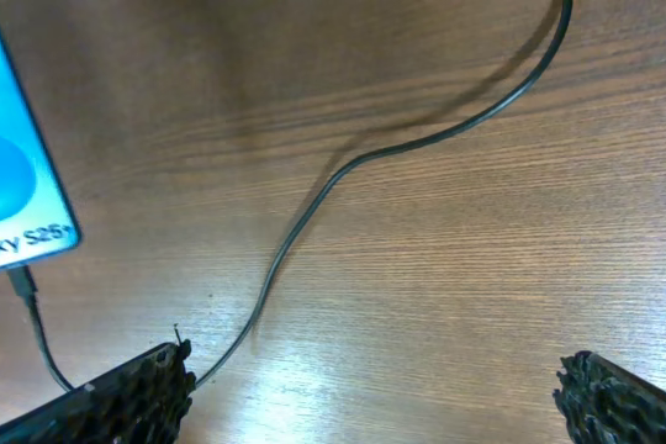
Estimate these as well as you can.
the phone located at <33, 228> lateral side:
Left
axial distance tip to the phone located at <33, 228>:
5.6 inches
